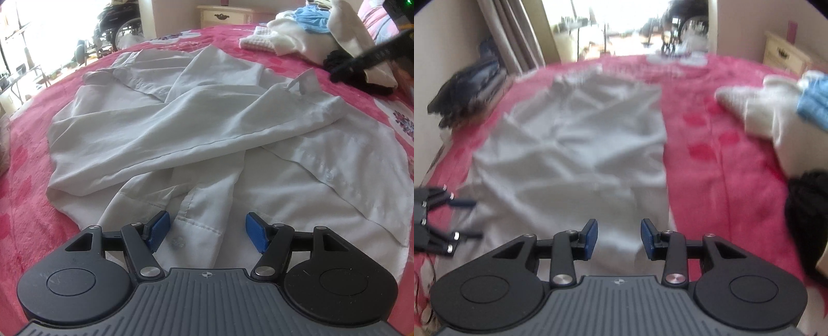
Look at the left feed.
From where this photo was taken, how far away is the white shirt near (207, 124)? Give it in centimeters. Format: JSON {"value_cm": 22.6}
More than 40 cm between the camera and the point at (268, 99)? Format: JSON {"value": false}
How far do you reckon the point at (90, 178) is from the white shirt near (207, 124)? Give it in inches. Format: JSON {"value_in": 5.8}
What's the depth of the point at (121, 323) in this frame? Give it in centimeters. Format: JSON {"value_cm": 3.6}
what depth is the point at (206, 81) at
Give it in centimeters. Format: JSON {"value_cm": 30.2}
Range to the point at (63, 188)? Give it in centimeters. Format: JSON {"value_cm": 17.3}
